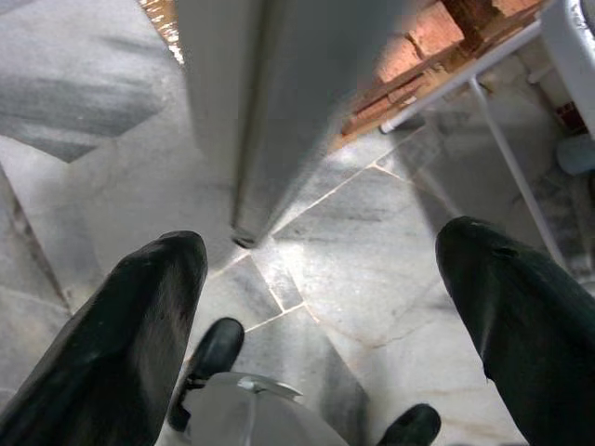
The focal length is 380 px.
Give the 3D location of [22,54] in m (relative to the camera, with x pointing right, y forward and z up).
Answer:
(-0.486, 0.664, 0.294)

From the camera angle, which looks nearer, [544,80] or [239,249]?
[239,249]

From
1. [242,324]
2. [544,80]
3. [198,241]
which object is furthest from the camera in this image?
[544,80]

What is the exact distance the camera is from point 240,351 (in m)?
0.632

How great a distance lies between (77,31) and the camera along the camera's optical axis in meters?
0.684

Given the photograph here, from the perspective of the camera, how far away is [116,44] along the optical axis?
69.1cm

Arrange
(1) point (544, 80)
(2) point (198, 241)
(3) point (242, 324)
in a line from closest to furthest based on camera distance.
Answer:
(2) point (198, 241) < (3) point (242, 324) < (1) point (544, 80)

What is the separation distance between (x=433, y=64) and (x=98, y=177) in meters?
0.583

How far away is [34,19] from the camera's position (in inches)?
26.66

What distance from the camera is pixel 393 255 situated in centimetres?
69.9

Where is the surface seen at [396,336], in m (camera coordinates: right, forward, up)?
(0.175, 0.678, -0.208)

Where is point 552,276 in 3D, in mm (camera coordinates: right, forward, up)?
(45, 66, -10)

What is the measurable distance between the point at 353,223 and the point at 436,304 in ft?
0.706

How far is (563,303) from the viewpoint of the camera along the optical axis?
0.203 feet

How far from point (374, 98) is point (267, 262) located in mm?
331

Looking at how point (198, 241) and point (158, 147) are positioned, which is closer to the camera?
point (198, 241)

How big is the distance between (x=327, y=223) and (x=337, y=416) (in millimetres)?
334

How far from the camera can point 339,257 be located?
2.242 ft

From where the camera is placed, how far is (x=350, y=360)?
65.9cm

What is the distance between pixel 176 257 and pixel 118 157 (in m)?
0.657

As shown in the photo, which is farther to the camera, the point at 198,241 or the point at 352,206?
the point at 352,206

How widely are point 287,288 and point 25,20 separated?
2.187 feet

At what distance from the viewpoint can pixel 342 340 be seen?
66.2cm
